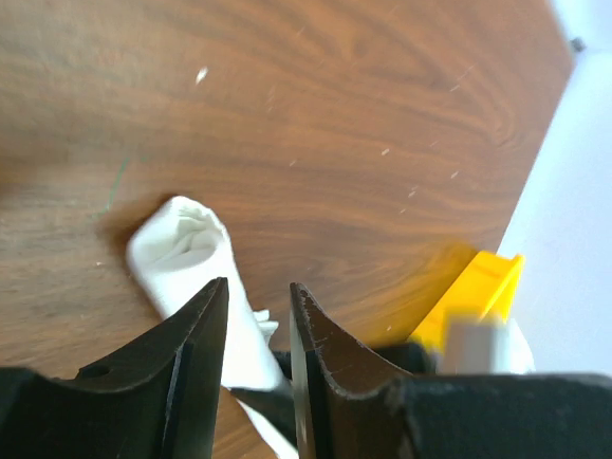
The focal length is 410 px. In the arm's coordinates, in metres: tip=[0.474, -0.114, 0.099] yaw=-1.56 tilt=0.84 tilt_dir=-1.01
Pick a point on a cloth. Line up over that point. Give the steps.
Cloth: pixel (181, 249)
Going straight down, the gripper lands at: (151, 220)
Error right in the picture ~ 0.009 m
Error up in the picture ~ -0.015 m
Picture right, in the arm's axes = (cos(yaw), sin(yaw)) = (cos(-1.56), sin(-1.56)) = (0.011, -1.000)
Picture up, in the arm's axes = (-sin(yaw), cos(yaw)) = (1.000, 0.011)
Move = error right * picture right + error up * picture up = 0.009 * (0.011, -1.000) + (-0.015) * (1.000, 0.011) = (-0.015, -0.009) m
Goal = tip + move = (0.474, -0.114) + (-0.015, -0.009) = (0.459, -0.123) m
Length of the move = sqrt((-0.015)**2 + (-0.009)**2) = 0.017 m
Lined up before the move (within 0.02 m)? 0.017 < 0.02, so yes
